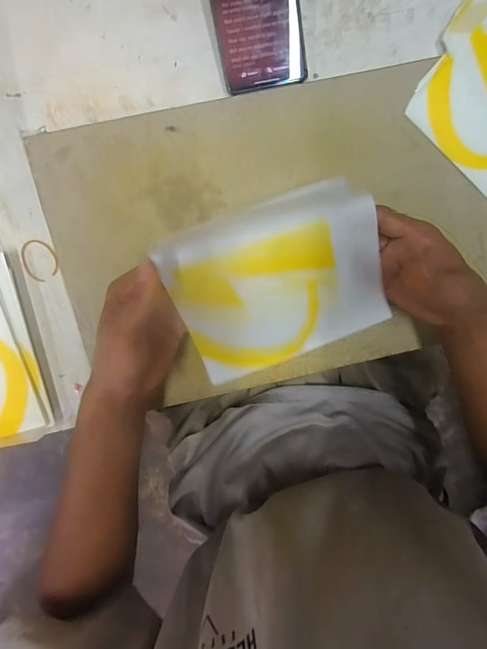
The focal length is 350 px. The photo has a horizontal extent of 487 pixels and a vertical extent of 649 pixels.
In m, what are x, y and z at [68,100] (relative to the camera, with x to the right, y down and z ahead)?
(-0.159, -0.206, 0.308)

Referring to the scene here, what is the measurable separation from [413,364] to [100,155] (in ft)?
1.489

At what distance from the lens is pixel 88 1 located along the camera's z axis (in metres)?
0.288

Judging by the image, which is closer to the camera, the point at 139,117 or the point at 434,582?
the point at 434,582

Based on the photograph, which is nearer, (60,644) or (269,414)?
(60,644)

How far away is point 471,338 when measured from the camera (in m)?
0.305

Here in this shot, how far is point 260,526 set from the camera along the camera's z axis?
11.99 inches

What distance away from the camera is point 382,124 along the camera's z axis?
1.022 feet

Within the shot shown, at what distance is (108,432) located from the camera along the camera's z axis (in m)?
0.300

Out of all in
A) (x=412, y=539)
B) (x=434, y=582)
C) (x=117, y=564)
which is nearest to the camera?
(x=434, y=582)

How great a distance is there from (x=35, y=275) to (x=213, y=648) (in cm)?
32.8

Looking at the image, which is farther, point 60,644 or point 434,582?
point 60,644

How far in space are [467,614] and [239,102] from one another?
1.359 feet

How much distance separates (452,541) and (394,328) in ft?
0.593

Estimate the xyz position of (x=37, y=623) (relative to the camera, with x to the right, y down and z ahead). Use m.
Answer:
(-0.158, 0.228, 0.304)

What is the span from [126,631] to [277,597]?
0.494 ft

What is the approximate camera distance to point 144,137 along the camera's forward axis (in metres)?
0.315

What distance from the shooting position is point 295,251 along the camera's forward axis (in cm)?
27.3

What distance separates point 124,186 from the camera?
1.067ft

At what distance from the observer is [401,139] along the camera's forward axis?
1.031ft

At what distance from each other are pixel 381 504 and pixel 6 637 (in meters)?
0.314

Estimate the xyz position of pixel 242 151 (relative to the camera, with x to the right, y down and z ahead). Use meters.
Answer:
(-0.001, -0.168, 0.321)

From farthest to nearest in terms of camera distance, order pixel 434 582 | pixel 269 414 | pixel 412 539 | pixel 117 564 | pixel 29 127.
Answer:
pixel 269 414
pixel 117 564
pixel 29 127
pixel 412 539
pixel 434 582
